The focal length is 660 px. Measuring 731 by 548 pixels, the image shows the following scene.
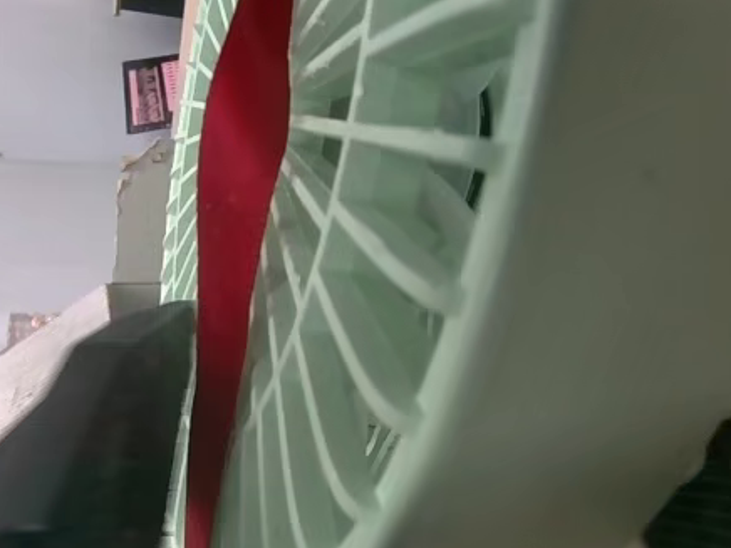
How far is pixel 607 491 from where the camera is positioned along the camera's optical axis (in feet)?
0.20

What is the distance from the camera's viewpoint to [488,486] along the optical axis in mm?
56

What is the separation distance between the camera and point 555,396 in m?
0.05

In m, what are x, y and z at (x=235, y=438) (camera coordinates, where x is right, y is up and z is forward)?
(-0.018, -0.023, 0.090)

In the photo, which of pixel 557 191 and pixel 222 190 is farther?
pixel 222 190

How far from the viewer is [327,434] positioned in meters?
0.06

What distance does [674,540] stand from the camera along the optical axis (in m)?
0.07

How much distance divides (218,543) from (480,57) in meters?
0.07

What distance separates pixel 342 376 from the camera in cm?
6.7

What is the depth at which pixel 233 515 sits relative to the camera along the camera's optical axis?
0.09 m

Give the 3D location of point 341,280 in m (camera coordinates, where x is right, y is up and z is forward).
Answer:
(-0.002, -0.001, 0.067)

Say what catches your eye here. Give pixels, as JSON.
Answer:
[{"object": "red ribbon", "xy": [237, 213]}]

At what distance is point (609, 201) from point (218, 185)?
0.230 ft

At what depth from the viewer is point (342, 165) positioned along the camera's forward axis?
0.224 ft

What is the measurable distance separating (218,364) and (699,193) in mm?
66

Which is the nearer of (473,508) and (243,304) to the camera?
(473,508)

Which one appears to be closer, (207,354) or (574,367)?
(574,367)
